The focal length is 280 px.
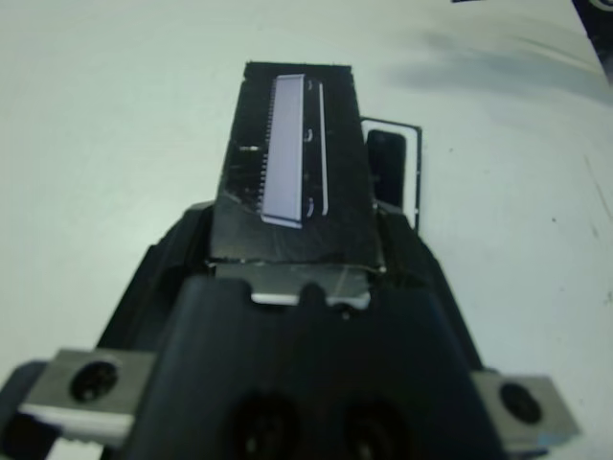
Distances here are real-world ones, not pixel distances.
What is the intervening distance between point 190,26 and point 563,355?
1.383 feet

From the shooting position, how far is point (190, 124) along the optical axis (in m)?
0.235

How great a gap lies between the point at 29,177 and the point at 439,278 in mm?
271

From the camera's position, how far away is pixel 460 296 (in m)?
0.177

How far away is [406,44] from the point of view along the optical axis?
30.1cm

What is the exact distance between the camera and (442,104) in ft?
0.845

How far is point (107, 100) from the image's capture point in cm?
24.5

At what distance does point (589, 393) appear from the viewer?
0.502 feet

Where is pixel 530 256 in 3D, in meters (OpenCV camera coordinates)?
(0.164, 0.017, 0.191)

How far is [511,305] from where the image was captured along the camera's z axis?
0.576 feet

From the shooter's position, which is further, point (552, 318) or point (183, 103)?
point (183, 103)

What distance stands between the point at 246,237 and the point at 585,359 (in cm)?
21.8

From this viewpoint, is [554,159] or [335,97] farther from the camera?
[554,159]

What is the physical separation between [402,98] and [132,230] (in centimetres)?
25.2

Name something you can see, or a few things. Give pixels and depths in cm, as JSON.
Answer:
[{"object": "lid", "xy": [292, 172], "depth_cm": 9.7}, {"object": "box", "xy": [414, 172], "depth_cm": 18.9}]

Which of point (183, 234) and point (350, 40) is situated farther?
point (350, 40)

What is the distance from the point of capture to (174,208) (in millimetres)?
198

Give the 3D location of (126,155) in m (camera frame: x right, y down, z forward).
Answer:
(-0.125, -0.058, 0.217)
